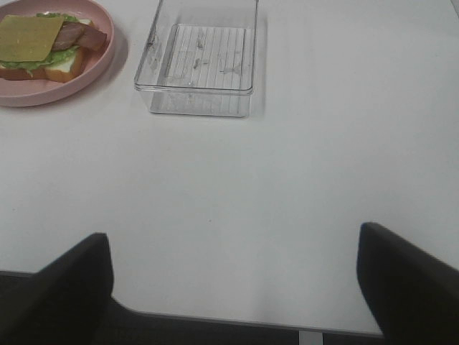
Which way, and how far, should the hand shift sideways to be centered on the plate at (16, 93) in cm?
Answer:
left by 25.2 cm
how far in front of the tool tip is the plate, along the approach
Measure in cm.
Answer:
about 34.5 cm
